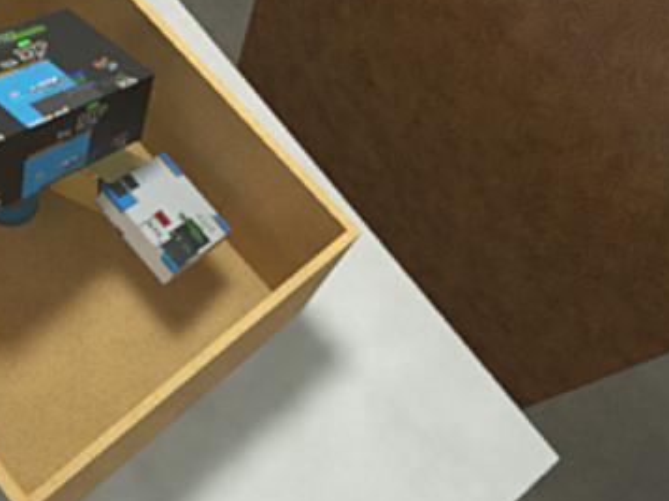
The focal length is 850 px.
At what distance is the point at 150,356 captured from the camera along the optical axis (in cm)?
77.8

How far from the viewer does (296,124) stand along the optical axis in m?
1.333

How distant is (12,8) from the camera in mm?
777

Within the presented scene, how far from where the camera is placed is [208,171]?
75.8cm

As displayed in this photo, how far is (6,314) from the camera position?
75.7cm

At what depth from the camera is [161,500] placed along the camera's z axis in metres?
0.741

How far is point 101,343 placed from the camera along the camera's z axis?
770 millimetres

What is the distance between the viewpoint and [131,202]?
0.690 meters

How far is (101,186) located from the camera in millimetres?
753
